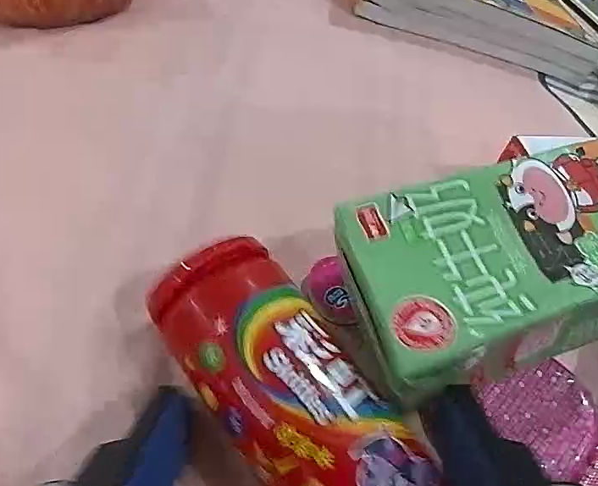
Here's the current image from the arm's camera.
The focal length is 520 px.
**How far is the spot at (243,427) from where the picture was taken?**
Approximately 0.104 m

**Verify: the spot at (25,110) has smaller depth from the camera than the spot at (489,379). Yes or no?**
No

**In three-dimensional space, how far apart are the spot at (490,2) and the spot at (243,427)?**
Approximately 0.261 m

